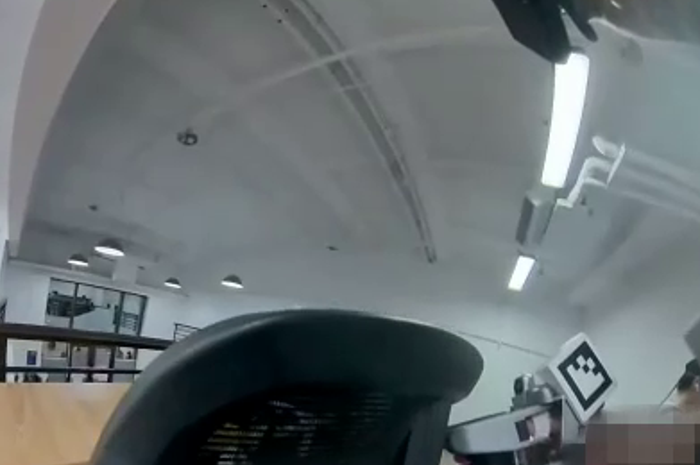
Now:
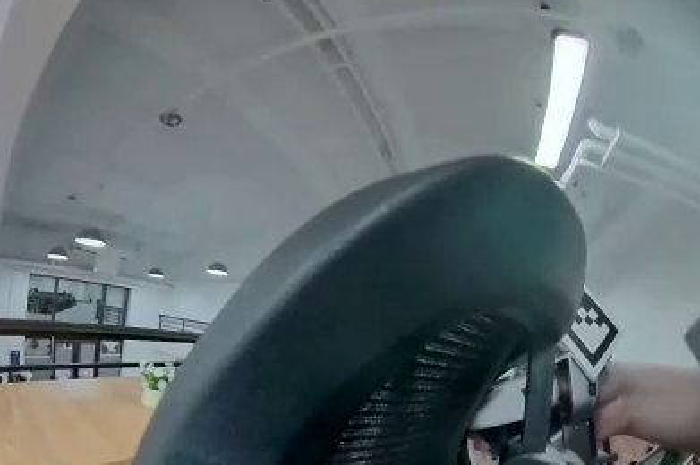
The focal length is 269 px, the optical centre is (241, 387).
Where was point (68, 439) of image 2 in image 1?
[73, 436]
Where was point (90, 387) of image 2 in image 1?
[100, 390]
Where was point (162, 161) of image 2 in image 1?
[180, 176]
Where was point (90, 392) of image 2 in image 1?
[100, 395]
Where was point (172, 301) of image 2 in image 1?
[187, 310]
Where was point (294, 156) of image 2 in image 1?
[307, 174]
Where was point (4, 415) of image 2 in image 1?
[17, 411]
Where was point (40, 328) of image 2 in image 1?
[56, 334]
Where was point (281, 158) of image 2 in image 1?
[295, 176]
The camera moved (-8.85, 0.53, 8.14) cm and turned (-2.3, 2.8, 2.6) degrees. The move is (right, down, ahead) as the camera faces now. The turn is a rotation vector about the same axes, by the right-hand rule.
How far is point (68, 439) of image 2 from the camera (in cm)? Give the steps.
In image 1: (73, 436)
Lens distortion: too large to triangulate
Estimated depth ≈ 69.2 cm
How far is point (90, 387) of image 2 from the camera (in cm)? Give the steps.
In image 1: (100, 390)
Lens distortion: too large to triangulate
Estimated depth ≈ 116.4 cm
